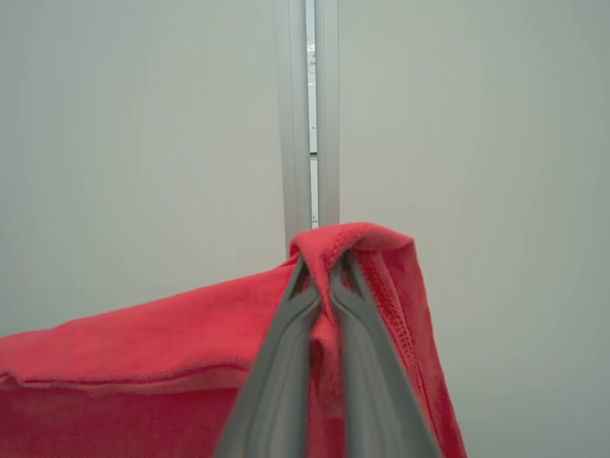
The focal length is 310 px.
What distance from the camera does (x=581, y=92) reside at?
0.334 metres

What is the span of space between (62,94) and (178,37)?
0.241 metres

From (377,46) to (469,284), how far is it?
0.329 m

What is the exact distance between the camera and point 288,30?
0.416 m

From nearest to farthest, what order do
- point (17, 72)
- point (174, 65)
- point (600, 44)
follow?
point (600, 44) → point (174, 65) → point (17, 72)

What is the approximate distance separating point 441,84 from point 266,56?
23.3cm

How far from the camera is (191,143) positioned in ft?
1.565

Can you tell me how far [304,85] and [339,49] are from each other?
0.210 feet

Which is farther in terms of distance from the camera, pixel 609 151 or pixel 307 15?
pixel 307 15

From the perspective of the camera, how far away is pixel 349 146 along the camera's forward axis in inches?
16.62

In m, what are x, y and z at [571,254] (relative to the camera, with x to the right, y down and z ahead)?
(0.323, 0.031, 0.363)

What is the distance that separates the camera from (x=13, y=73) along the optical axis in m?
0.543

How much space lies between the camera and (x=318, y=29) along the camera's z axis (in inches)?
16.02

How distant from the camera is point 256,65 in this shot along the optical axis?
0.433m

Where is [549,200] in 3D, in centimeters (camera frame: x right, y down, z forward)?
(29.4, -3.5, 36.1)

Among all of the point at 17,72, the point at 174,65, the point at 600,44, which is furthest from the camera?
the point at 17,72

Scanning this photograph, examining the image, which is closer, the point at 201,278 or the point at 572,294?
the point at 572,294

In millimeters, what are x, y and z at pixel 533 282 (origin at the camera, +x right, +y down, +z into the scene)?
(287, 68, 380)

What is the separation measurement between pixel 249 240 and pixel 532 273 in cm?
38.4

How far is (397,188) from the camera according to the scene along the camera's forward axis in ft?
1.352

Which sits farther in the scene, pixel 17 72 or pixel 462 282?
pixel 17 72

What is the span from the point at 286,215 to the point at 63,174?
1.379 feet

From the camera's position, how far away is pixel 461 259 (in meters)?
0.402
